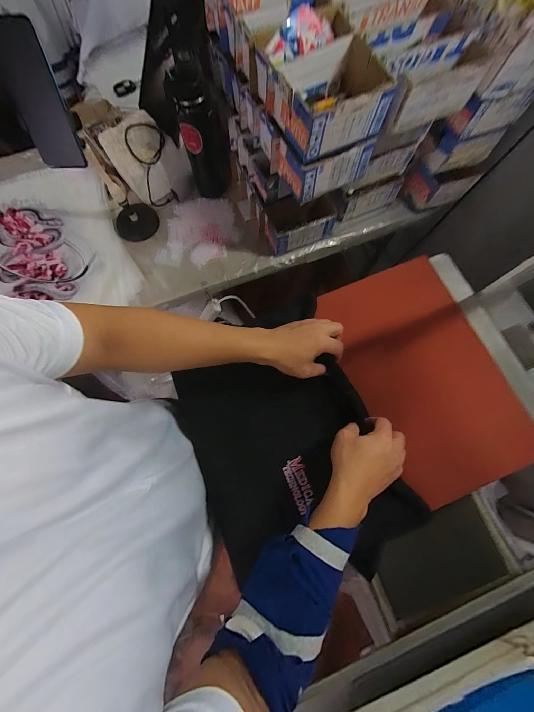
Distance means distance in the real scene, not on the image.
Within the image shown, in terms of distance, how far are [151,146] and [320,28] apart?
42.3cm

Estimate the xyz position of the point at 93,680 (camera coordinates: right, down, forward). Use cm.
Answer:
(-9.6, 18.0, 15.1)

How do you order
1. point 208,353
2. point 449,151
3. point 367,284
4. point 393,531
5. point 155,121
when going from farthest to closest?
1. point 155,121
2. point 449,151
3. point 367,284
4. point 393,531
5. point 208,353

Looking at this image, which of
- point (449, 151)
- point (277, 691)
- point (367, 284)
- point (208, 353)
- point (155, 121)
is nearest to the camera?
point (277, 691)

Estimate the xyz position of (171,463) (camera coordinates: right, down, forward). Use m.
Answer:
(-0.130, 0.146, 0.370)

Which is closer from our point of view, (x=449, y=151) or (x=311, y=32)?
(x=311, y=32)

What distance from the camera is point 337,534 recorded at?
0.316 metres

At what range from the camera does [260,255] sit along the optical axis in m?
0.717

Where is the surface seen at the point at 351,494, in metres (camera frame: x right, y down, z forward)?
(0.103, 0.170, 0.334)

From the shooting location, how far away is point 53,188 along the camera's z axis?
31.63 inches

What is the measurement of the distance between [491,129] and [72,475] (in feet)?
3.033

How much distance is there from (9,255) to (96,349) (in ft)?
2.150

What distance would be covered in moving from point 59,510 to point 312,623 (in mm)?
259

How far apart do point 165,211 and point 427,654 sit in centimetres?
103.9

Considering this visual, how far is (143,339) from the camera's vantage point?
0.352m

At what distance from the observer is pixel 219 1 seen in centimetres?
48.2

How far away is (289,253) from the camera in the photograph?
2.344 feet

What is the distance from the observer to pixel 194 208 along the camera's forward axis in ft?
2.499

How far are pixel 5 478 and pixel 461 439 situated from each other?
1.793 feet

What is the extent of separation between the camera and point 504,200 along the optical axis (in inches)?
25.61

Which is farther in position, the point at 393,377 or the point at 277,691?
the point at 393,377

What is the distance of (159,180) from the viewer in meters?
0.707

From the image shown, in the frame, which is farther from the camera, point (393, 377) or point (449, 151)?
point (449, 151)
